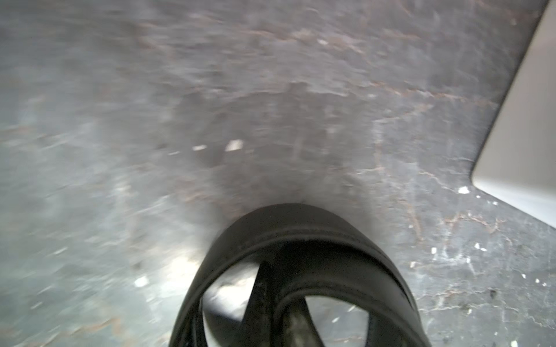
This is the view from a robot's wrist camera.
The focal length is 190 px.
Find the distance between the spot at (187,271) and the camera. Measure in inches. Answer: 3.8 in
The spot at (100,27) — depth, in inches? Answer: 3.2 in
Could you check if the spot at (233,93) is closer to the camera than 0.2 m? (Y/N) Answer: Y
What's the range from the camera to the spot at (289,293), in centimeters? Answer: 6.7 cm
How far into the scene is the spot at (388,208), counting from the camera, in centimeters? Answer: 11.0 cm
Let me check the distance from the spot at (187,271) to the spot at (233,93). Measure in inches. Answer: 3.4 in
